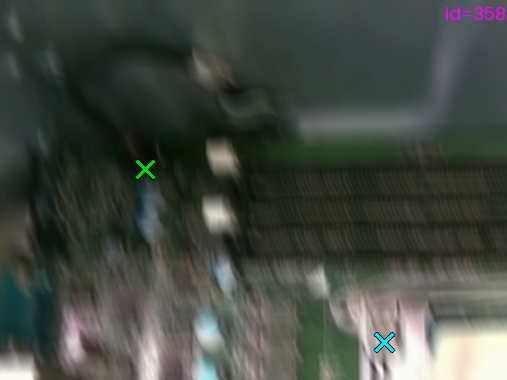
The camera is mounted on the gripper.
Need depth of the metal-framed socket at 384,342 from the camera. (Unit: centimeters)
17.9 cm.
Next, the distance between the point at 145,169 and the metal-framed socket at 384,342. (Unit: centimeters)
10.6 cm.
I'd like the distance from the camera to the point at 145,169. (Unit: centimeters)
22.0 cm.
